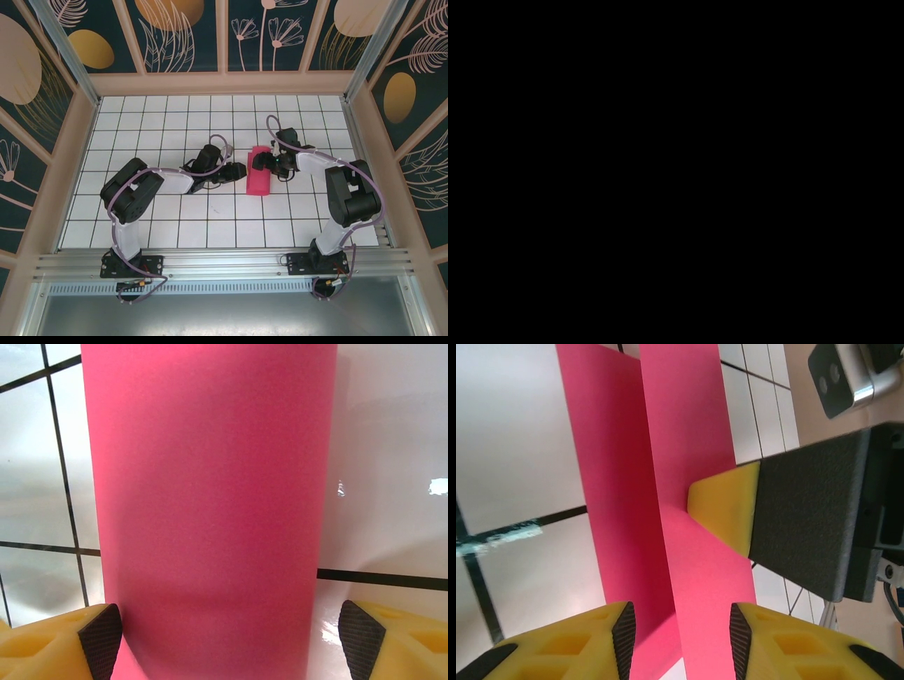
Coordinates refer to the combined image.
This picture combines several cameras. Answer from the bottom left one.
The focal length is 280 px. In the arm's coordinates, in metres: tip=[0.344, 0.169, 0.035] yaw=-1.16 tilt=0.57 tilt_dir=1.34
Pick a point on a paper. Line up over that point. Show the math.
Paper: pixel (210, 505)
Going straight down, the gripper lands at: (229, 617)
Error right in the picture ≈ 0.002 m
Error up in the picture ≈ 0.040 m
Picture right, in the arm's axes = (cos(yaw), sin(yaw)) = (cos(-1.16), sin(-1.16)) = (0.399, -0.917)
Picture up, in the arm's axes = (-sin(yaw), cos(yaw)) = (0.917, 0.399)
Move = error right * picture right + error up * picture up = 0.002 * (0.399, -0.917) + 0.040 * (0.917, 0.399) = (0.037, 0.014) m
Target = tip + move = (0.344, 0.169) + (0.037, 0.014) = (0.381, 0.183) m
Distance to move = sqrt(0.037^2 + 0.014^2) = 0.040 m
Lined up to begin with (within 0.02 m)? 0.040 >= 0.02, so no
